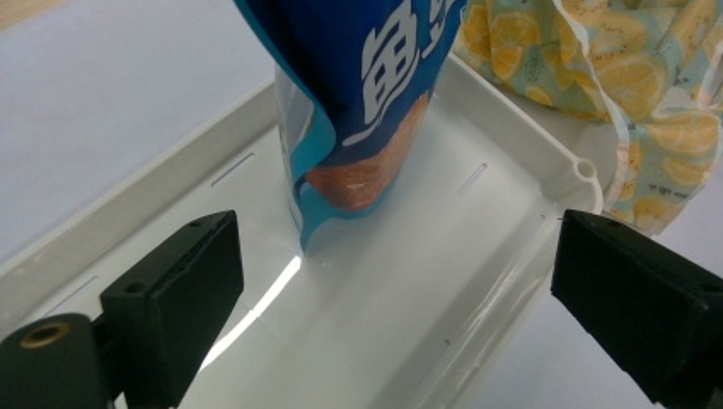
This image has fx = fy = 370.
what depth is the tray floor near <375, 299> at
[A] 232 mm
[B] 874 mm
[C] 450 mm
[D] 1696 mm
[A]
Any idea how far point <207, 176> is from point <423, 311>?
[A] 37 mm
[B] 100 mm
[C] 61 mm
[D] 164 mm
[D]
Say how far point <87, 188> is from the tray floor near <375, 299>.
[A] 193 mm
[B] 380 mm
[A]
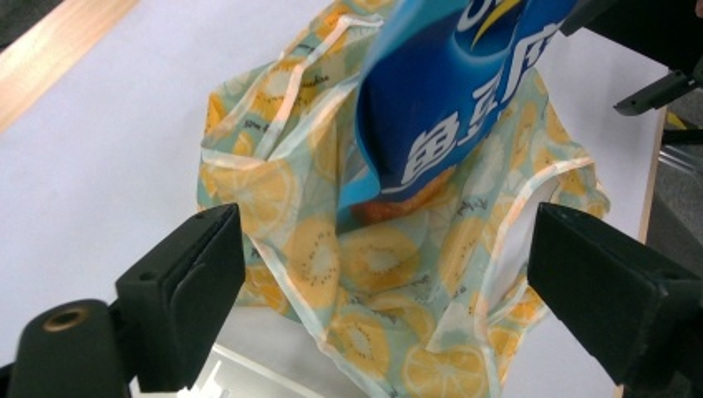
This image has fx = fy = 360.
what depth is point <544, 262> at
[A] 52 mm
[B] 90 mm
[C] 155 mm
[B]
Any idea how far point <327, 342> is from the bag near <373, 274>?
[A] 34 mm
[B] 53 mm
[B]
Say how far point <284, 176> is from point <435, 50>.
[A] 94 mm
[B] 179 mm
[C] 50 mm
[A]
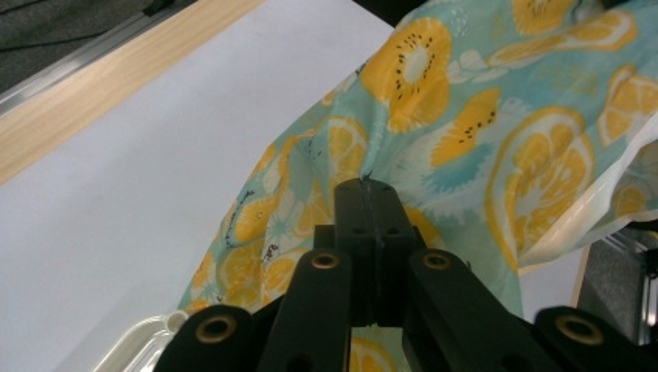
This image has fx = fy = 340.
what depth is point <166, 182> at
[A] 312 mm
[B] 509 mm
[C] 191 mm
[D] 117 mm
[A]
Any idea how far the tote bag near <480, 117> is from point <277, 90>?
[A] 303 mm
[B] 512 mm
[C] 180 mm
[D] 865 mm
[A]
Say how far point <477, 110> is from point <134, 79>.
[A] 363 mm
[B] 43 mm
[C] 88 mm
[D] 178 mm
[A]
